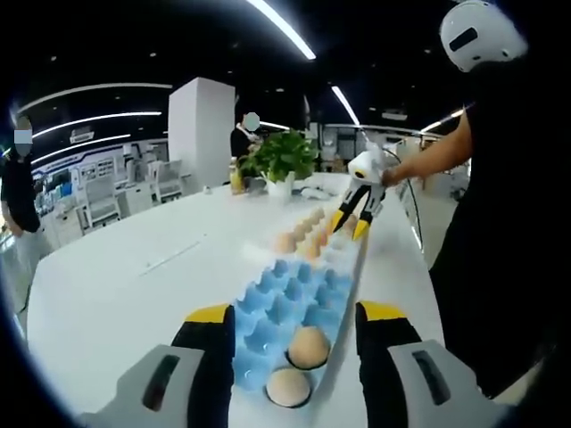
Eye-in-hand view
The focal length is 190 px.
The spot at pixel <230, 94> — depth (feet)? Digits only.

9.5

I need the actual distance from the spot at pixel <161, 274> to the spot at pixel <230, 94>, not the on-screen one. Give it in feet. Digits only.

12.0

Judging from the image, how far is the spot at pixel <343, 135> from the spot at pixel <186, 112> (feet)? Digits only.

13.9

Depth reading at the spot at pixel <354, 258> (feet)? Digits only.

1.2

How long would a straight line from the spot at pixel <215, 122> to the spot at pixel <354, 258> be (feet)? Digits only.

10.9

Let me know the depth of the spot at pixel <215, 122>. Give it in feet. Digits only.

9.2

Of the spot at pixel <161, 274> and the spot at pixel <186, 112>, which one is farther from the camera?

spot at pixel <186, 112>

